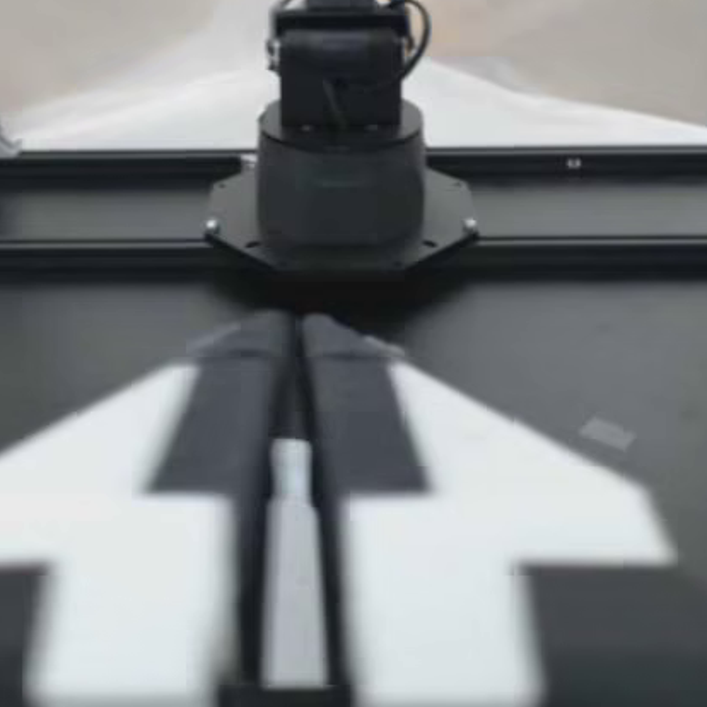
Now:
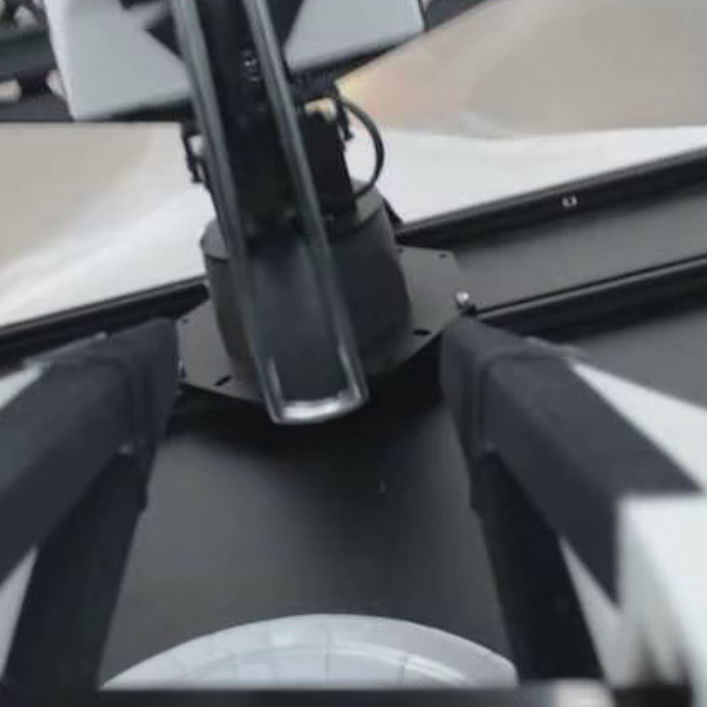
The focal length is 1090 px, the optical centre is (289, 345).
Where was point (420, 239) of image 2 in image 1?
[442, 165]
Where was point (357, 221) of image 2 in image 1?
[398, 136]
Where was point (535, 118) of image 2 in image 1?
[559, 81]
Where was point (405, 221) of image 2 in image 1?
[431, 145]
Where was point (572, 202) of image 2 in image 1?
[576, 164]
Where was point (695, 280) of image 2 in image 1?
[664, 255]
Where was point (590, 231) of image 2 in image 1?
[585, 193]
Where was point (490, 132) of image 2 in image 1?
[517, 84]
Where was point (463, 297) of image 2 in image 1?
[470, 223]
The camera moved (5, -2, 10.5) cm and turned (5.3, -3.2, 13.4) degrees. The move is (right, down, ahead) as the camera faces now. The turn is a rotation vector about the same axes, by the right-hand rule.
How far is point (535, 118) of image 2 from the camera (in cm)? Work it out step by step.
In image 1: (559, 81)
Lens distortion: small
Without the rotation = (559, 81) rotated by (-5.3, 3.2, -13.4) degrees = (561, 120)
Shift in x = 561 - 535 = 26 px
Pixels from centre = 561 - 289 = 272 px
Depth = (focal length * move right - pixels from centre * move ahead) / shift = (1090 * 5 - 272 * 10.5) / 26 = (5450 - 2856) / 26 = 2594 / 26 = 99.8 cm
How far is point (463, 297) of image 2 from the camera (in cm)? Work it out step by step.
In image 1: (470, 223)
Lens distortion: small
Without the rotation = (470, 223) rotated by (-5.3, 3.2, -13.4) degrees = (509, 277)
Shift in x = 509 - 463 = 46 px
Pixels from centre = 509 - 289 = 220 px
Depth = (focal length * move right - pixels from centre * move ahead) / shift = (1090 * 5 - 220 * 10.5) / 46 = (5450 - 2310) / 46 = 3140 / 46 = 68.3 cm
